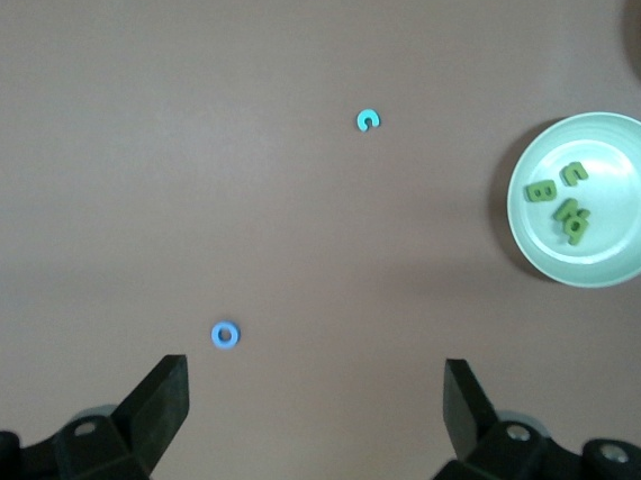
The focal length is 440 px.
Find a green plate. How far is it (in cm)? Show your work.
Location: (631, 190)
Endpoints: (595, 112), (595, 287)
Span in the image = 287 - 112 = 175 px
Actual span: about 19.9 cm
Distance from the camera = focal length * actual span / span in the image = 440 * 19.9 / 175 = 50.0 cm
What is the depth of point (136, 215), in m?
0.53
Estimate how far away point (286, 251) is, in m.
0.53
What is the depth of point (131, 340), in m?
0.54
